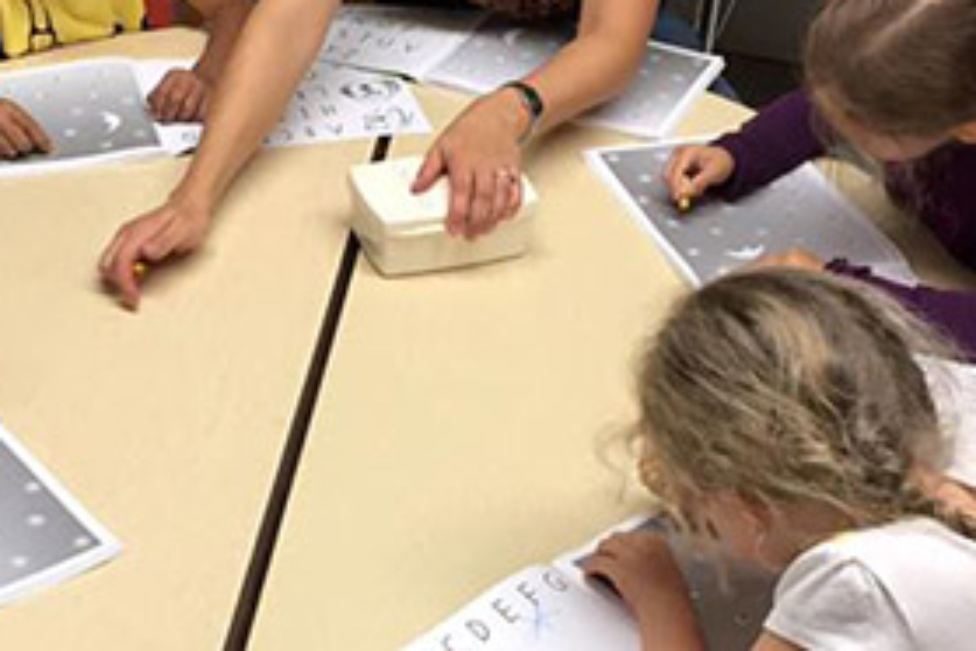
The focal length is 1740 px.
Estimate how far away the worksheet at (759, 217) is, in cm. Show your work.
Edges: (589, 155), (917, 282)
Real span ≈ 34.2 cm
Apparent span = sqrt((917 - 589)^2 + (282 - 155)^2) = 352 px
Depth = focal length * real span / apparent span = 1740 * 34.2 / 352 = 169.1 cm
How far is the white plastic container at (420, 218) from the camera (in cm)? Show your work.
Edges: (351, 220), (537, 207)
Real span ≈ 17.0 cm
Apparent span = sqrt((537 - 351)^2 + (220 - 207)^2) = 186 px
Depth = focal length * real span / apparent span = 1740 * 17.0 / 186 = 159.0 cm
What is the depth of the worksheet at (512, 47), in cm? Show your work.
Edges: (457, 45), (705, 94)
Real span ≈ 28.3 cm
Apparent span = sqrt((705 - 457)^2 + (94 - 45)^2) = 253 px
Depth = focal length * real span / apparent span = 1740 * 28.3 / 253 = 194.6 cm
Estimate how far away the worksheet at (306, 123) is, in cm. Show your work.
Edges: (154, 127), (420, 100)
Real span ≈ 28.6 cm
Apparent span = sqrt((420 - 154)^2 + (127 - 100)^2) = 267 px
Depth = focal length * real span / apparent span = 1740 * 28.6 / 267 = 186.4 cm
